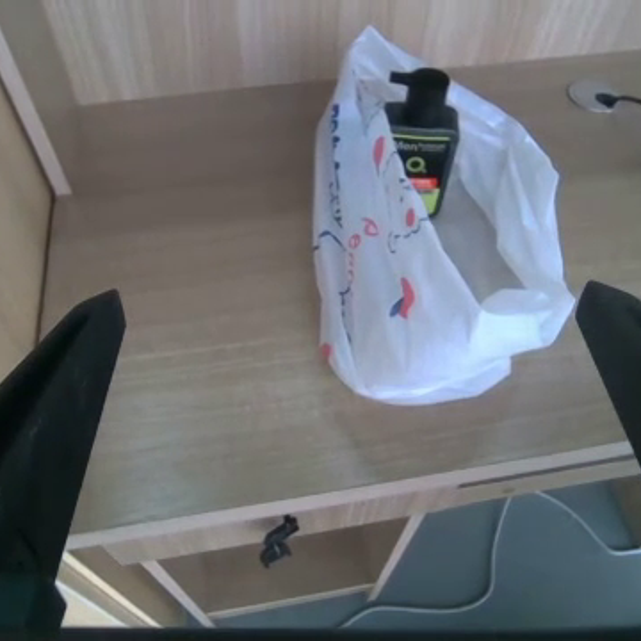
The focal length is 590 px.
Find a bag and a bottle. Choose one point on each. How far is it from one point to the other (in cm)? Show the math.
Bag: pixel (442, 285), depth ≈ 32.6 cm
Bottle: pixel (422, 118), depth ≈ 44.5 cm
Difference in the image plane ≈ 13.8 cm
Depth difference = 44.5 - 32.6 = 11.9 cm
Total distance = √(difference in the image plane² + depth difference²) = √(13.8² + 11.9²) = 18.2 cm
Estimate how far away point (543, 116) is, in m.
0.611
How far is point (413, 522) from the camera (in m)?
0.659
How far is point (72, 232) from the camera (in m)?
0.528
